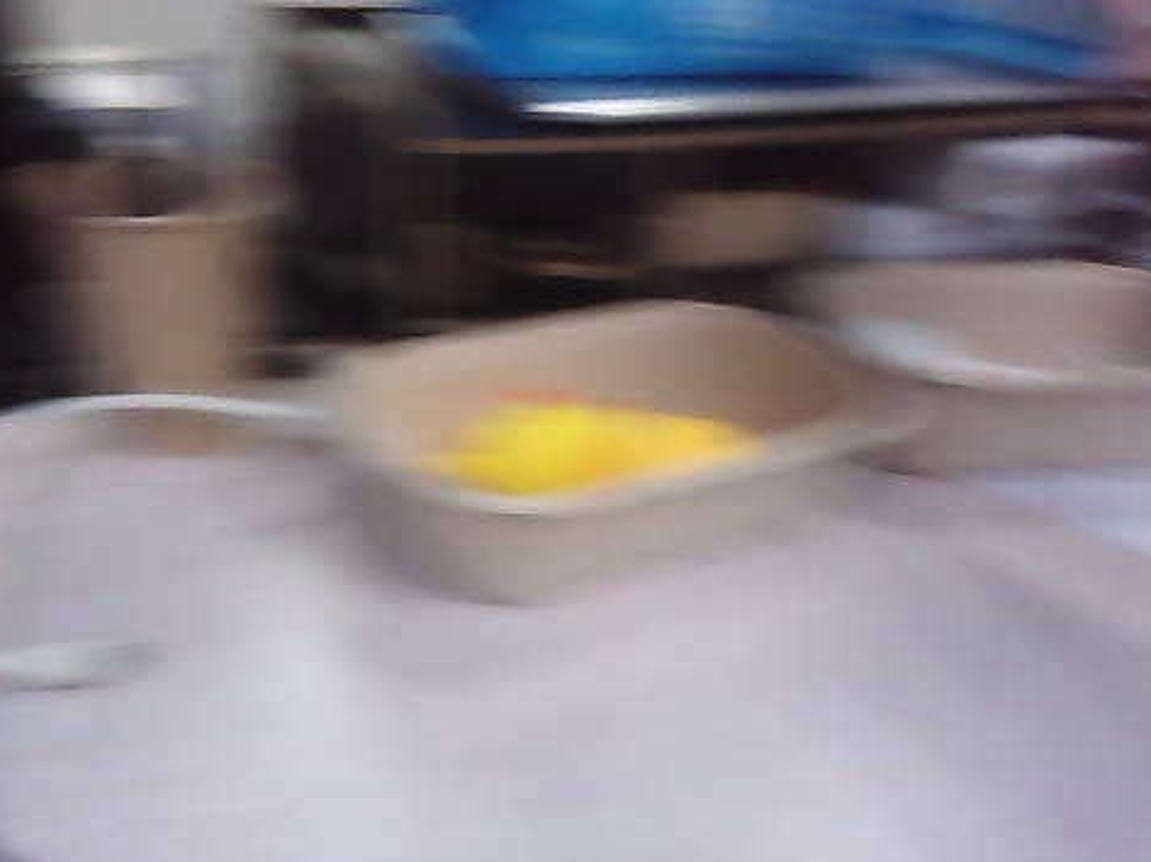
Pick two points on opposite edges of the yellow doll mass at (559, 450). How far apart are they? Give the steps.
True size ~ 11.3 cm
Edge pixels: (431, 450), (755, 450)
Apparent size = 755 - 431 = 324 px
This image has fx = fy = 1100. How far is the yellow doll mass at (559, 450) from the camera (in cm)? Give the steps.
Distance = focal length * true size / apparent size = 1100 * 11.3 / 324 = 38.4 cm
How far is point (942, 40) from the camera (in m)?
0.447
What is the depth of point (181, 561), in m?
0.359
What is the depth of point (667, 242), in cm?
42.6
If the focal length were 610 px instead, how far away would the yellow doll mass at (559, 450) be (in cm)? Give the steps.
Distance = focal length * true size / apparent size = 610 * 11.3 / 324 = 21.3 cm
